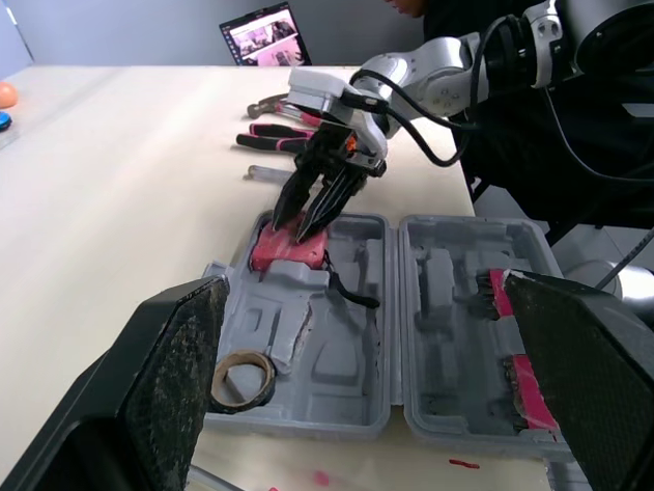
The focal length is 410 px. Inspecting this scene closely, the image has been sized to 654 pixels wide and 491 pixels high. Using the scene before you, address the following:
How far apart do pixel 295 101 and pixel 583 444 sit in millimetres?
280

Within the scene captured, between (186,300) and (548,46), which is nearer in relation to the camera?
(186,300)

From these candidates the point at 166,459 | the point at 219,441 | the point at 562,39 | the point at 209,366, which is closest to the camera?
the point at 166,459

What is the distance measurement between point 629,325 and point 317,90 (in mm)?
267

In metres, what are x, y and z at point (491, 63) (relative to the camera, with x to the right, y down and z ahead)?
(0.132, -0.145, 0.321)

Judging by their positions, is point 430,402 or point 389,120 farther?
point 389,120

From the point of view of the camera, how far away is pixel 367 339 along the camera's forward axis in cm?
27.6

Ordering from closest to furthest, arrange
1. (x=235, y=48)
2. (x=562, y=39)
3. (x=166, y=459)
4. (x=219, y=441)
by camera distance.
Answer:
1. (x=166, y=459)
2. (x=219, y=441)
3. (x=562, y=39)
4. (x=235, y=48)

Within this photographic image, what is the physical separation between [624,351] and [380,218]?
0.299m

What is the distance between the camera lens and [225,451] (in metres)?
0.223

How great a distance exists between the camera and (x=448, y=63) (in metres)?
0.323

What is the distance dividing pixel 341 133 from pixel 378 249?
0.324ft

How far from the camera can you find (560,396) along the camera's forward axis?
3.12 inches

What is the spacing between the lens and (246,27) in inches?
38.00

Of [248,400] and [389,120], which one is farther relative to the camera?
[389,120]

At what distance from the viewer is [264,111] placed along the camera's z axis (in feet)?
1.882

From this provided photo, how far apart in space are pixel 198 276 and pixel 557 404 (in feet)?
0.959

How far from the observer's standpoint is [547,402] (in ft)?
0.274

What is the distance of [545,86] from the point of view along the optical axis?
1.083 ft

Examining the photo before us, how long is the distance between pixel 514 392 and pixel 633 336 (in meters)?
0.203

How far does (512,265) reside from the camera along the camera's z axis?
1.049 feet

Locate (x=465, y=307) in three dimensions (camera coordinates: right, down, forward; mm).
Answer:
(101, 45, 294)

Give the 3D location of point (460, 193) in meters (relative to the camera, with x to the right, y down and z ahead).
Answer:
(0.137, -0.053, 0.412)
